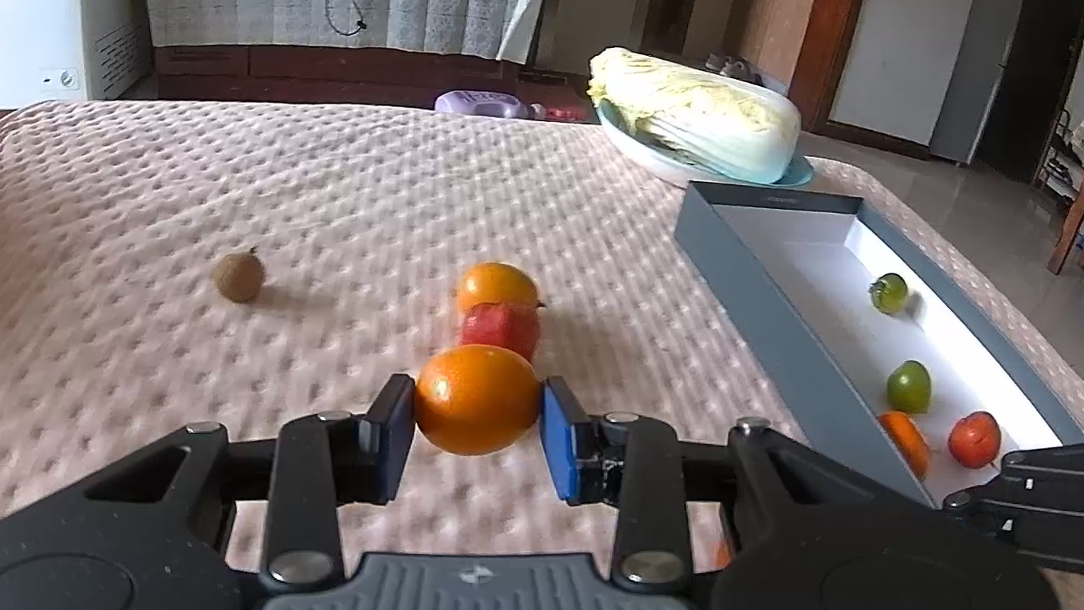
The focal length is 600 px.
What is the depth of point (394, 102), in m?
1.762
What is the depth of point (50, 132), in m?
0.407
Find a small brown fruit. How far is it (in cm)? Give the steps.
Position in the image: (238, 273)
Edges: (234, 253), (244, 302)
Size in pixels = sqrt((244 - 234)^2 + (302 - 253)^2) = 50 px
Real size: about 2.4 cm
Distance from the camera = focal length * real size / size in pixels = 600 * 2.4 / 50 = 28.8 cm
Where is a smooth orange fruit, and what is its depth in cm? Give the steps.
Position in the image: (477, 396)
Edges: (478, 344), (478, 454)
Size in pixels = 454 - 344 = 110 px
Real size: about 2.8 cm
Distance from the camera = focal length * real size / size in pixels = 600 * 2.8 / 110 = 15.3 cm
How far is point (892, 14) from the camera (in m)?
2.099
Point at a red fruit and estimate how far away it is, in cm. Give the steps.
Position in the image: (504, 324)
Edges: (464, 317), (538, 335)
Size in pixels = sqrt((538 - 464)^2 + (335 - 317)^2) = 76 px
Real size: about 3.3 cm
Distance from the camera = focal length * real size / size in pixels = 600 * 3.3 / 76 = 26.1 cm
